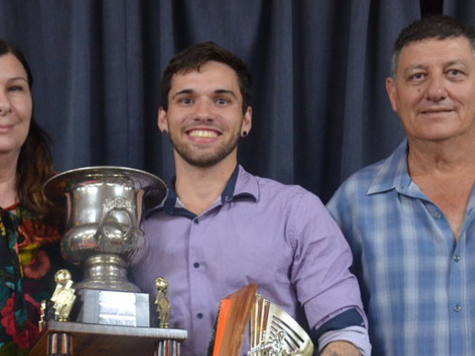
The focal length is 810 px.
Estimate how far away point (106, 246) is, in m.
1.582
